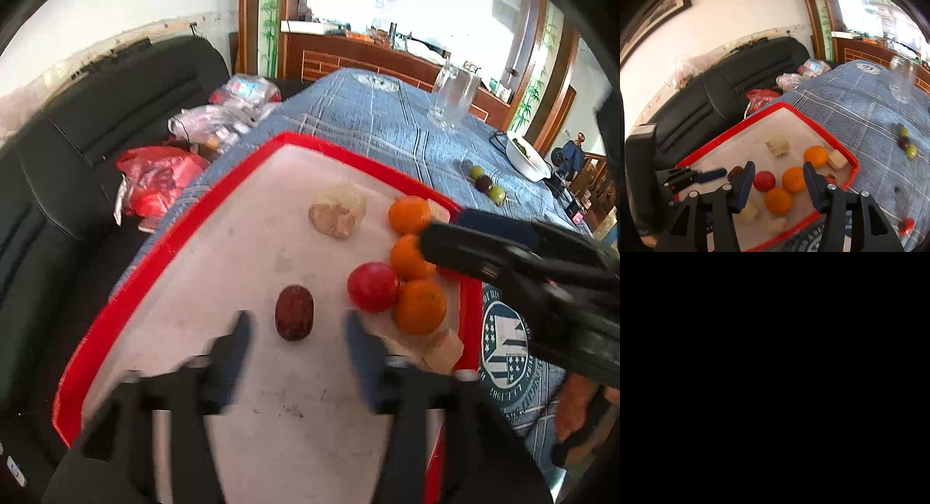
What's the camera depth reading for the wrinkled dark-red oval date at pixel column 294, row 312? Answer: 12.2 cm
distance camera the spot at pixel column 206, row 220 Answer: 15.5 cm
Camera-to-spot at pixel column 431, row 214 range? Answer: 18.0 cm
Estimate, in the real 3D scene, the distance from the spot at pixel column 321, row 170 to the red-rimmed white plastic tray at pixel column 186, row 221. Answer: 13.5 cm
